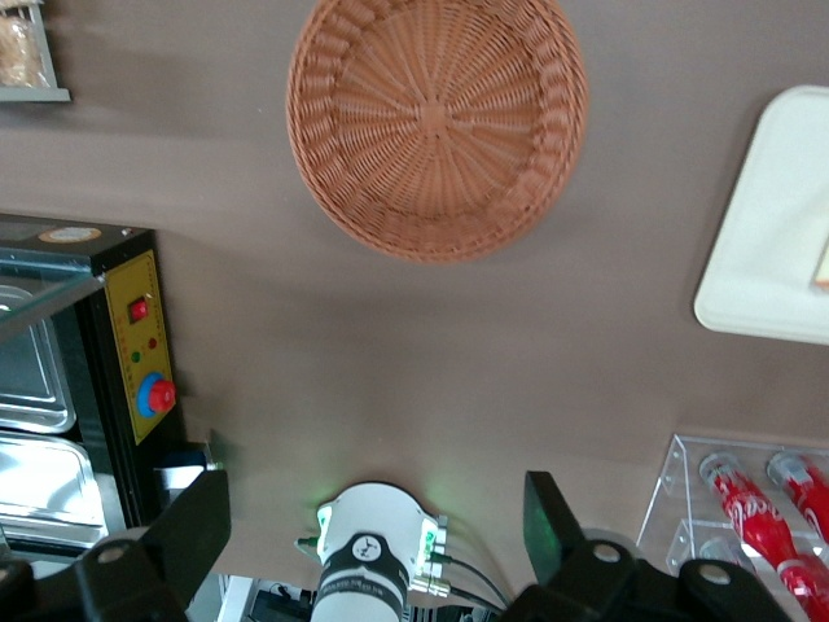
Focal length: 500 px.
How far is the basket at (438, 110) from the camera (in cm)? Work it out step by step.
Physical span ≈ 29.3 cm
Edges: (289, 131), (583, 131)
Apparent span = 583 − 289 = 294 px
Depth = focal length × physical span / apparent span = 500 × 29.3 / 294 = 49.8 cm
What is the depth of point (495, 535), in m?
0.782
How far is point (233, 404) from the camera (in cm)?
72.8
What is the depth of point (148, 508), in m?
0.691
